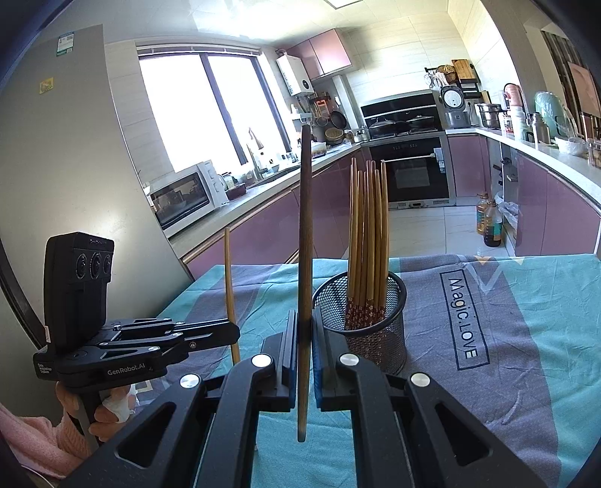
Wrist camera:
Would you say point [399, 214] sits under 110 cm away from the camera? Nope
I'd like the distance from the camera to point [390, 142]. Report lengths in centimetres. The depth is 197.3 cm.
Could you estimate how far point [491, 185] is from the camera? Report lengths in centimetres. Roughly 142.5 cm.
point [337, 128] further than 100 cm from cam Yep
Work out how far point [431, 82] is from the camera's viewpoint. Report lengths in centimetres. Point [431, 82] sits about 167.8 cm away.
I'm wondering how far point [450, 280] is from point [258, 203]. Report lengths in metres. Close to 0.897 m.
